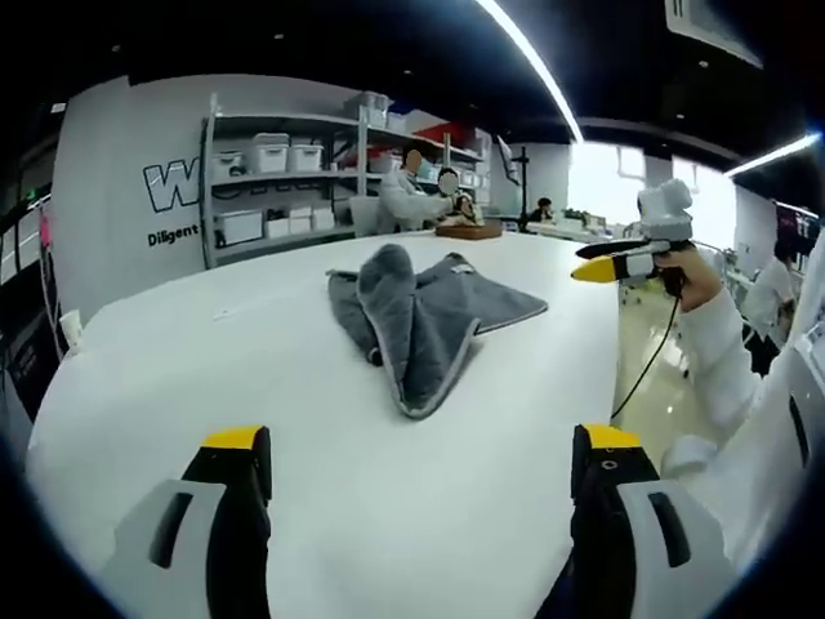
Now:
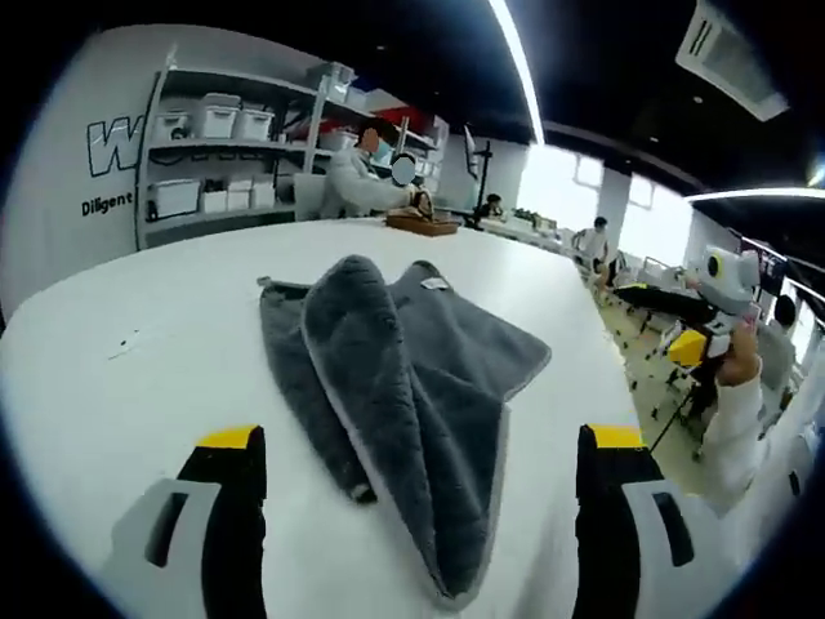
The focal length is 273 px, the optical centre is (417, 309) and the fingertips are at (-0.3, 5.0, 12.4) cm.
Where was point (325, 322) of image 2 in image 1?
[370, 283]
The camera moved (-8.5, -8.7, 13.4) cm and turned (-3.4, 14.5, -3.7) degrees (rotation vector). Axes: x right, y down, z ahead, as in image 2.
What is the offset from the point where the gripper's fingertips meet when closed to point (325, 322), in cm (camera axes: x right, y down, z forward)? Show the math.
Match in image 1: (370, 283)
Lens distortion: small
With the camera's turn undone = (370, 283) rotated by (3.4, -14.5, 3.7) degrees = (296, 258)
Disparity in y = 258 - 322 = -64 px
Pixels from centre = 258 - 309 = -51 px
Depth = (focal length · move down - pixels from centre · move ahead) / disparity = (273 · (-8.7) - (-51) · 13.4) / (-64) = (-2375.1 - (-683.4)) / (-64) = -1691.7 / (-64) = 26.4 cm
Right of the camera ≈ -9.3 cm
Down from the camera ≈ 1.3 cm
From the fingertips = (right, down, depth) - fingertips = (-9.3, 1.3, 26.4) - (-0.3, 5.0, 12.4) = (-9.0, -3.7, 14.0) cm
Between the fingers? no
